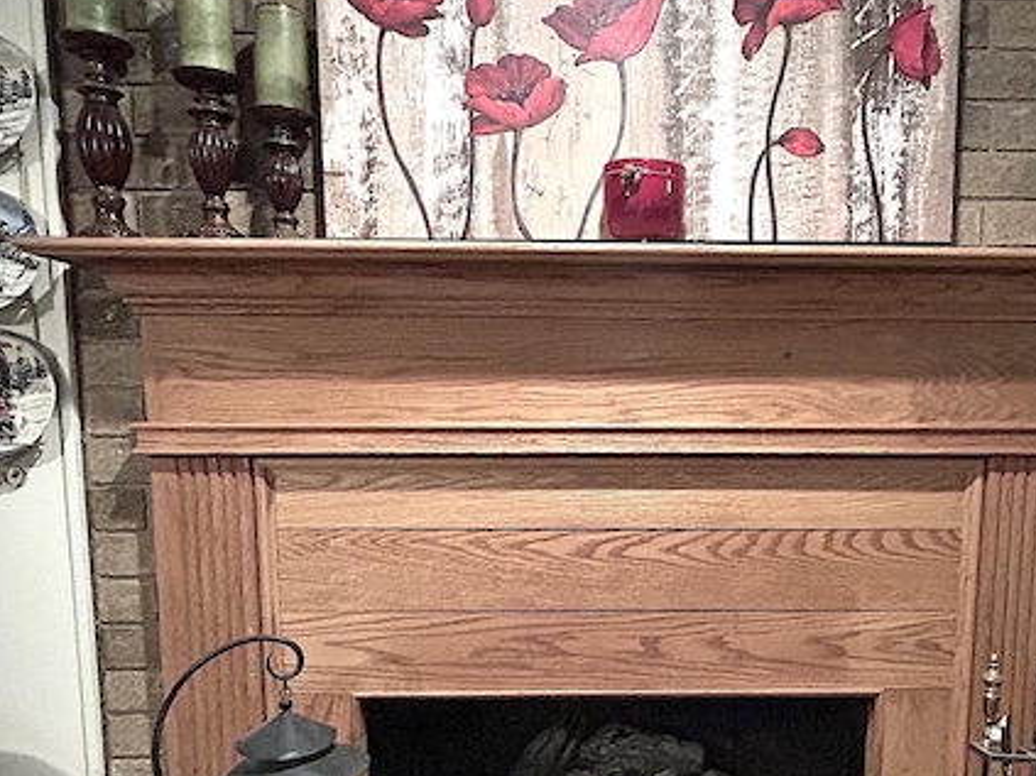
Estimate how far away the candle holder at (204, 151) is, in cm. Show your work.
Opposite edges: (202, 69), (232, 237)
True size ≈ 27.0 cm
Size in pixels = √((232 − 202)² + (237 − 69)²) = 171 px
Focal length ≈ 980 px
Distance = focal length × true size ÷ size in pixels = 980 × 27.0 ÷ 171 = 154.7 cm
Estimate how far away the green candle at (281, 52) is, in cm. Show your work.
Opposite edges: (281, 2), (280, 113)
True size ≈ 17.3 cm
Size in pixels = √((281 − 280)² + (113 − 2)²) = 111 px
Distance = focal length × true size ÷ size in pixels = 980 × 17.3 ÷ 111 = 152.7 cm
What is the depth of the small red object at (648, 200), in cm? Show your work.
Opposite edges: (602, 200), (686, 200)
True size ≈ 13.4 cm
Size in pixels = 686 − 602 = 84 px
Distance = focal length × true size ÷ size in pixels = 980 × 13.4 ÷ 84 = 156.3 cm
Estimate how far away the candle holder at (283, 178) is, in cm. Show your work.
Opposite edges: (282, 106), (282, 237)
True size ≈ 21.1 cm
Size in pixels = 237 − 106 = 131 px
Distance = focal length × true size ÷ size in pixels = 980 × 21.1 ÷ 131 = 157.8 cm
